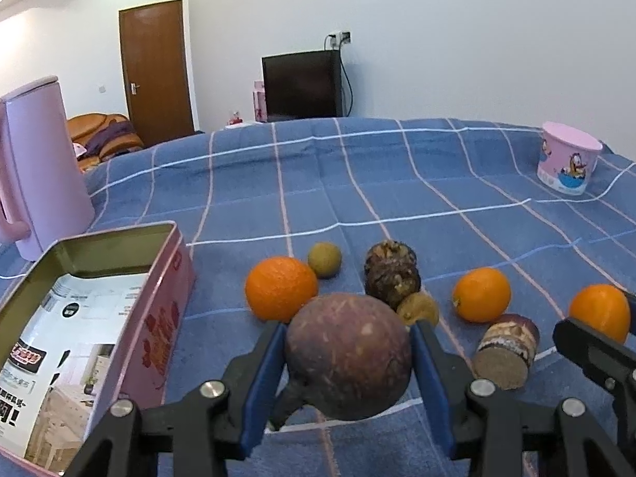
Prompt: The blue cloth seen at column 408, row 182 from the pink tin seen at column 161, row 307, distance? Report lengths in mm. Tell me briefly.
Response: ~313 mm

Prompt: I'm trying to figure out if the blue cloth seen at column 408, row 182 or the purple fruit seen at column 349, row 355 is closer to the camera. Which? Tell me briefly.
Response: The purple fruit is closer to the camera.

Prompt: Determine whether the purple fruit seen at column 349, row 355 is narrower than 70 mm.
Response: yep

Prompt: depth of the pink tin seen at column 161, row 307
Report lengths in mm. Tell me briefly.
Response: About 171 mm.

